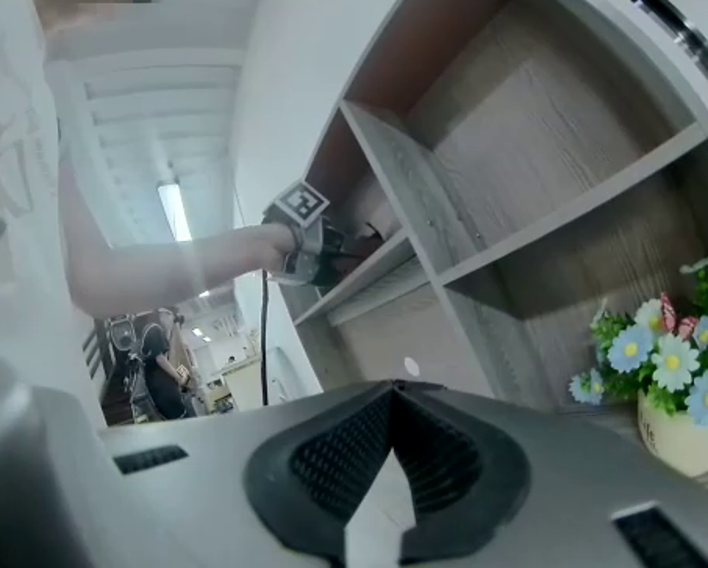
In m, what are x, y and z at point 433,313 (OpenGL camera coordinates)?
(0.151, -0.059, -0.433)

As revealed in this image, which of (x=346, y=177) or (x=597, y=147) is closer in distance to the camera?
(x=597, y=147)

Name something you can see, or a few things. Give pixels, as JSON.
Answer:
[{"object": "cream pot", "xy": [694, 434]}]

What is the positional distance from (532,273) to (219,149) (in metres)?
2.67

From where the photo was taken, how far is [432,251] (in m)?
0.25

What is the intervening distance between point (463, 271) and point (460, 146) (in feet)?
0.69

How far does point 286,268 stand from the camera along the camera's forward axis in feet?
1.16

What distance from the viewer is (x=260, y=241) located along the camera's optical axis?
333mm

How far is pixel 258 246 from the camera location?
0.33m

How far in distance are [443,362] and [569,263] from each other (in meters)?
0.31

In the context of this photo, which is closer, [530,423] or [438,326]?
[530,423]

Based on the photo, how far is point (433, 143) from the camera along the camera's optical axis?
0.32 meters

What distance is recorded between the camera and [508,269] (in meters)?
0.29

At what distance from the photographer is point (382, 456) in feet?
0.31

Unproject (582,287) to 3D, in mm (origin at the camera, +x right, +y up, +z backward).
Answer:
(276, -10, -209)

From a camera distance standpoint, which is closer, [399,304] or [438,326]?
[438,326]

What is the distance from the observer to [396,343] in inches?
22.36

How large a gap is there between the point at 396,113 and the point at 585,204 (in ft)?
1.09
